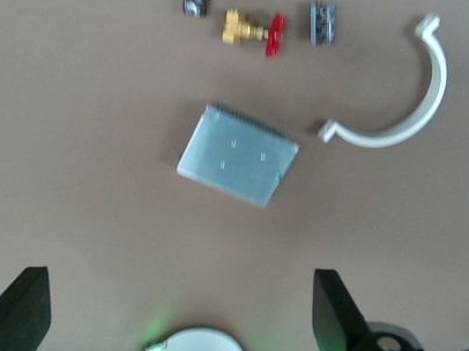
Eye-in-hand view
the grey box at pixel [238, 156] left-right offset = 1.9 in to the right.
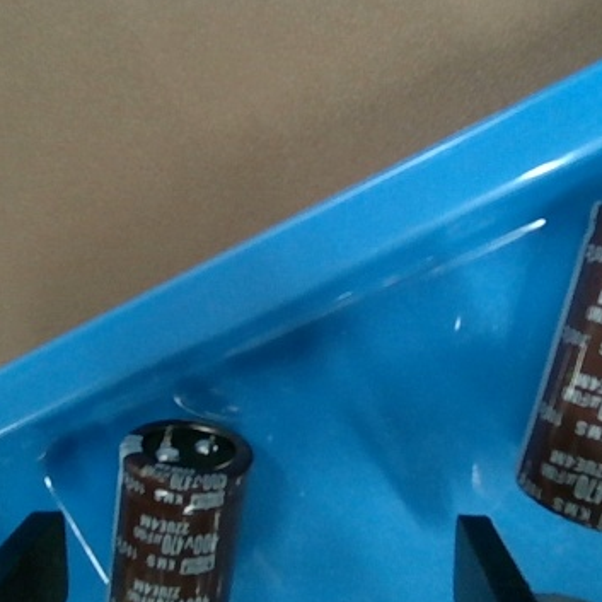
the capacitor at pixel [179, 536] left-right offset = 0.6 in to the left.
